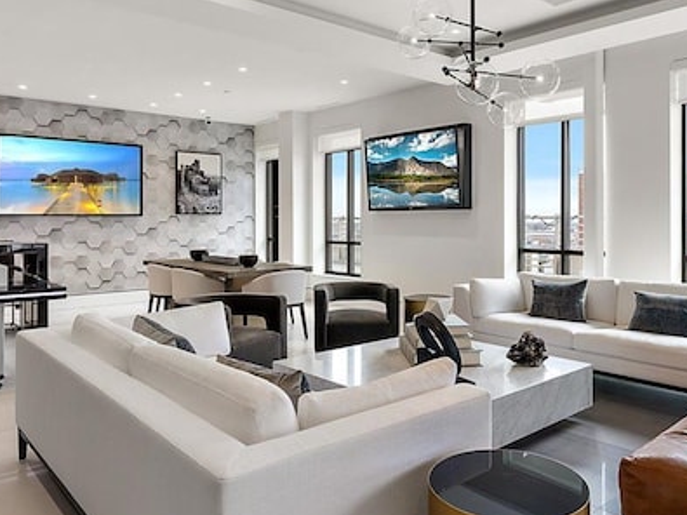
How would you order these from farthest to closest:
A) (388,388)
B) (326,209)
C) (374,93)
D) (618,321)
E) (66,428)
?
1. (326,209)
2. (374,93)
3. (618,321)
4. (66,428)
5. (388,388)

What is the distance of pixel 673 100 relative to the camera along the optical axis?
204 inches

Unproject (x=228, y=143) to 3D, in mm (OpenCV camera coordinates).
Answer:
(-2047, -2051, 10419)

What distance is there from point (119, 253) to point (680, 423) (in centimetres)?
815

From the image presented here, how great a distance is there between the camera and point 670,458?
252 centimetres

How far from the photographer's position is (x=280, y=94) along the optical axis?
8041 mm

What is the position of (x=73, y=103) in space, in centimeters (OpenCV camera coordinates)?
(-400, -230, 864)

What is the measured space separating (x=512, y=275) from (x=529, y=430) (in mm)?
3548

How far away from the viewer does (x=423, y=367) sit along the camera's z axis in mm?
2260

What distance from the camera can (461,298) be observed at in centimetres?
551

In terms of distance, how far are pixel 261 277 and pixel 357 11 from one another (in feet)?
9.05

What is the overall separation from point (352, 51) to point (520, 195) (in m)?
2.80

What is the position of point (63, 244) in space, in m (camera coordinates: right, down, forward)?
(-4.11, -0.21, 8.71)

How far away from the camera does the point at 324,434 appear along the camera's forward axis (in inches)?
69.0

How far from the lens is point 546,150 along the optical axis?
257 inches

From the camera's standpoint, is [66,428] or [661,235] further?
[661,235]

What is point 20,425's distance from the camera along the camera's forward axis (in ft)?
10.7

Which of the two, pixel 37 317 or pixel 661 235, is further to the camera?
pixel 37 317

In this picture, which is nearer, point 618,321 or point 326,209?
point 618,321

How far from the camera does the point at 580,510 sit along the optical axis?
1748 mm

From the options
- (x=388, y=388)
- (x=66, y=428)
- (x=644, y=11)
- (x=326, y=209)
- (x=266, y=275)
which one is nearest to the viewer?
(x=388, y=388)

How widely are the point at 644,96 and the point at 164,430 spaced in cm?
524

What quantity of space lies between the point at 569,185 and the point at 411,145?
7.07 ft
